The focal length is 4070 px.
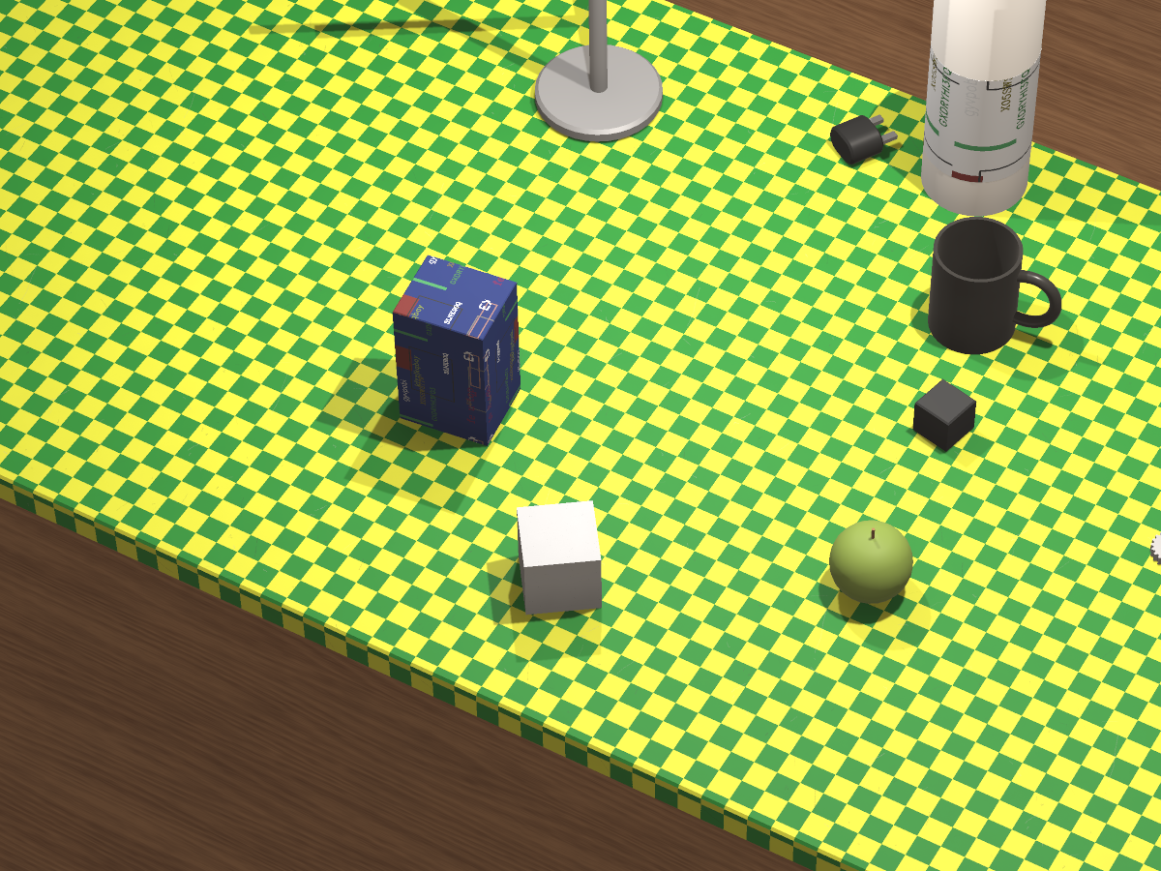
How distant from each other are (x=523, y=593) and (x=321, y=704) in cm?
87.5

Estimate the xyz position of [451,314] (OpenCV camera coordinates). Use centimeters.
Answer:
(-9.8, -9.3, 309.9)

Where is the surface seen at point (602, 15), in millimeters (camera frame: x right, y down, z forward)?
(18, -345, 3342)

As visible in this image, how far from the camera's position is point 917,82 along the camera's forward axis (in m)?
4.446

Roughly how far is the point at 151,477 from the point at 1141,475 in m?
0.768

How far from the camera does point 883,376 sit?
3219 mm

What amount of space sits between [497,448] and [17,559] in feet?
3.253

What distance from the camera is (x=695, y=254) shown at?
330.8 cm

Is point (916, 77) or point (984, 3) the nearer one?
point (984, 3)

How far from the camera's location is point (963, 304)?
319.1 centimetres

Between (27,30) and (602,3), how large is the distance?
51.6cm

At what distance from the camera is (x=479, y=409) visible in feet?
10.324

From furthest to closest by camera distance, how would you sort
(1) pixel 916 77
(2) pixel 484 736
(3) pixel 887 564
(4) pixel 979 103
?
(1) pixel 916 77 → (2) pixel 484 736 → (4) pixel 979 103 → (3) pixel 887 564

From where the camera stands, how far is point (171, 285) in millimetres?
3293

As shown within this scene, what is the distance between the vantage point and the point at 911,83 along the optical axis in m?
4.445

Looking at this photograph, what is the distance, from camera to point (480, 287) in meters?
3.116

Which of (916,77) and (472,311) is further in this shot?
(916,77)
